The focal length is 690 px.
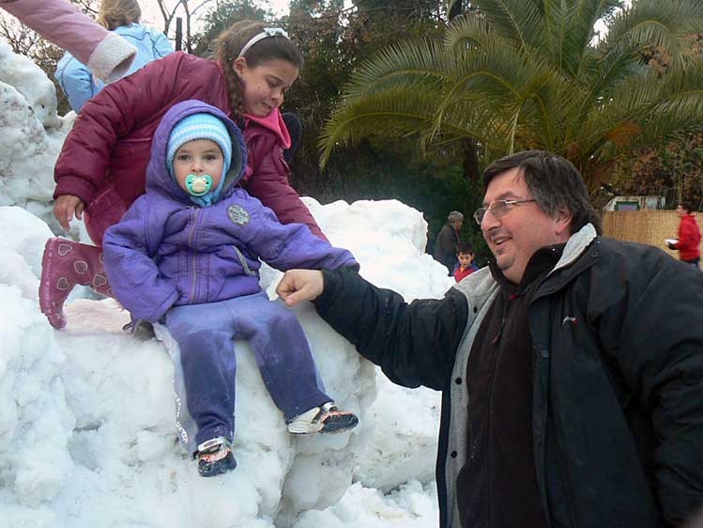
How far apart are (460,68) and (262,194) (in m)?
5.85

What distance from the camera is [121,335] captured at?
2147 millimetres

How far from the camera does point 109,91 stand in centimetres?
238

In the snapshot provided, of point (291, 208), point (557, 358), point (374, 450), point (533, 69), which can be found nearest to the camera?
point (557, 358)

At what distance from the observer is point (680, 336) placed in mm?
1735

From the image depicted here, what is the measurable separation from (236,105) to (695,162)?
18213mm

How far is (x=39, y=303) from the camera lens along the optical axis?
6.99 ft

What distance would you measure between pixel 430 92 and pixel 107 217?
640 cm

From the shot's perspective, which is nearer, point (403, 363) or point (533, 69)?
point (403, 363)

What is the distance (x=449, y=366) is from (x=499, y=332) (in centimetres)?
32

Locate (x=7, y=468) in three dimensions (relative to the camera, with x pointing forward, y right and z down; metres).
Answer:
(1.68, -0.83, 0.49)

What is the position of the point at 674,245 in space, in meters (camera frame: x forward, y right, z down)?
(9.50, 4.42, -0.25)

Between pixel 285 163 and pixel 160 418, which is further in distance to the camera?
pixel 285 163

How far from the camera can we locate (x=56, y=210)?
2.23m

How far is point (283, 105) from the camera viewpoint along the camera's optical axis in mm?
14009

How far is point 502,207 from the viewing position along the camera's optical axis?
2224 millimetres

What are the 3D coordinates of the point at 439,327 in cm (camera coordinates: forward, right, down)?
(240, 31, 22)

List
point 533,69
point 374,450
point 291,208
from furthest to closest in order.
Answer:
1. point 533,69
2. point 374,450
3. point 291,208

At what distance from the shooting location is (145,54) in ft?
13.2

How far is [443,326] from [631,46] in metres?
7.54

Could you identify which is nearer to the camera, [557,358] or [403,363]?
[557,358]

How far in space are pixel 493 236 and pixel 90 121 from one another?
1395 millimetres

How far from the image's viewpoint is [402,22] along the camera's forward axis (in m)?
14.2
